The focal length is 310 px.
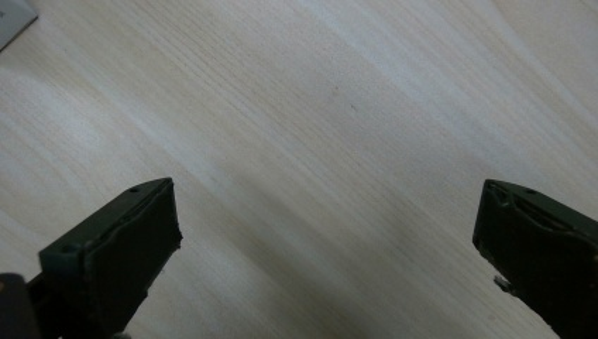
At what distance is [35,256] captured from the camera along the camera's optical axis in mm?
123

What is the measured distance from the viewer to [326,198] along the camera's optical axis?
0.401 ft

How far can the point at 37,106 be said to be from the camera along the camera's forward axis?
0.125 metres

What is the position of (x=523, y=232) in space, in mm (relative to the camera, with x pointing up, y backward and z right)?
(-15, -71, 52)

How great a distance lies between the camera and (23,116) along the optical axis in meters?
0.125

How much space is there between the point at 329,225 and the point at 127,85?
0.328 ft

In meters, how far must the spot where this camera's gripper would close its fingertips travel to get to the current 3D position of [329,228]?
0.020

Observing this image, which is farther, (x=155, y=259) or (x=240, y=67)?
(x=240, y=67)

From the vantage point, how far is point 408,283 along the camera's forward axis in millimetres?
121

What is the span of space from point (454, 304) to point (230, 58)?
0.437 feet

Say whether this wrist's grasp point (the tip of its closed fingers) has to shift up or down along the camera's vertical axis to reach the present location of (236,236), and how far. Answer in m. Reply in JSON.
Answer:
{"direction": "down", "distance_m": 0.020}

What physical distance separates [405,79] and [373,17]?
29 millimetres

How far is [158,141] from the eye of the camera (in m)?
0.124

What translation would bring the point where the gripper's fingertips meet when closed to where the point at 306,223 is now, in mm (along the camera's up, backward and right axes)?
(-15, -10, -6)

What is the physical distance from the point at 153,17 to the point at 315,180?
0.095 m

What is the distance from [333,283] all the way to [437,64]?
3.83 inches

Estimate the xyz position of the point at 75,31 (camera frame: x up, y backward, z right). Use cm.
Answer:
(5.7, -12.6, -9.2)

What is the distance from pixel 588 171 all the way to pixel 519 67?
0.163ft

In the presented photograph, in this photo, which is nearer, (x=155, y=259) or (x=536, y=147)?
(x=155, y=259)

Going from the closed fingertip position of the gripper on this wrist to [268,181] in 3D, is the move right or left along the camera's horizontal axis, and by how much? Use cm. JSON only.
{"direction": "left", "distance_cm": 2.1}

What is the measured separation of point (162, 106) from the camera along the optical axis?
0.124 meters

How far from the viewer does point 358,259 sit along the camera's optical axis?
0.398ft

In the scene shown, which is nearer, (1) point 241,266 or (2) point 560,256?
(2) point 560,256

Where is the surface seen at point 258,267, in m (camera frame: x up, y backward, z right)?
(-0.039, -0.122, -0.016)

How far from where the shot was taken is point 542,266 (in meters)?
0.067
